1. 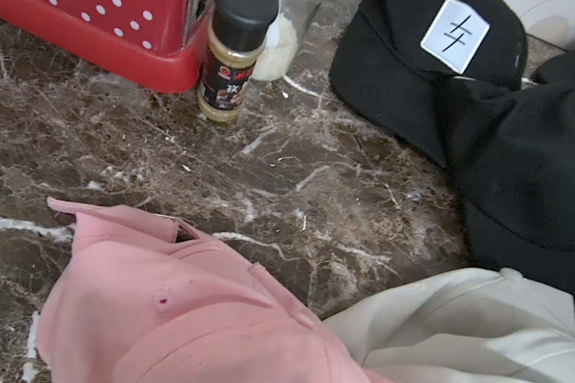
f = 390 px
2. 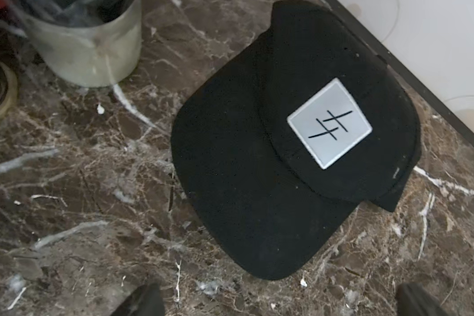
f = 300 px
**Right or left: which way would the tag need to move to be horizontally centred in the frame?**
Left

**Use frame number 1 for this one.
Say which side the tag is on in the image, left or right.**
Right

